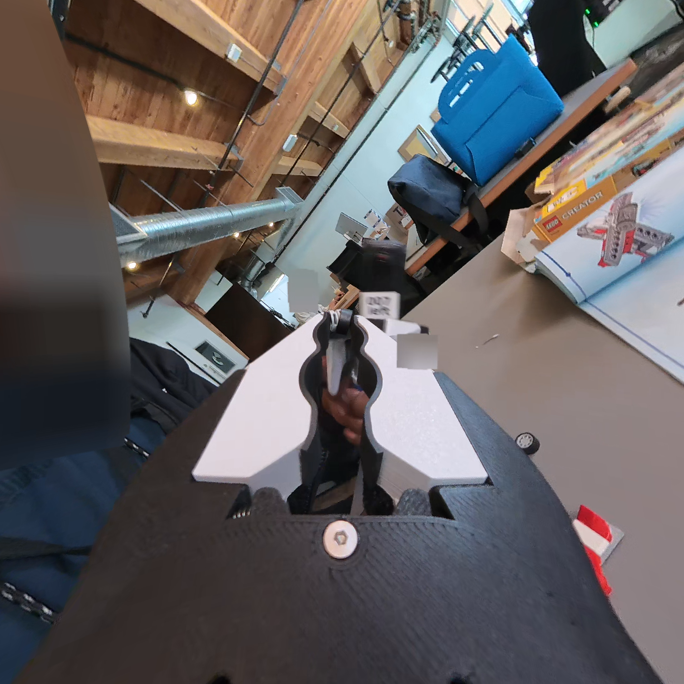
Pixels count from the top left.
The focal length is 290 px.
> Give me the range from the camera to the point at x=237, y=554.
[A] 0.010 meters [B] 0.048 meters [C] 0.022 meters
B
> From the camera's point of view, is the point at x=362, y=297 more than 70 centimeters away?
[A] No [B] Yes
A
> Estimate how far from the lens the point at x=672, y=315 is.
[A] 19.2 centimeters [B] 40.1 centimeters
A
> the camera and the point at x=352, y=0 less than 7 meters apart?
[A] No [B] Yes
B
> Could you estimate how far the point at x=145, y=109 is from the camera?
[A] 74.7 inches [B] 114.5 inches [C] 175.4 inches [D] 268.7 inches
B
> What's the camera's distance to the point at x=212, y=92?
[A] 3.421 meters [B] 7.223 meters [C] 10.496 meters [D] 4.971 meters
A
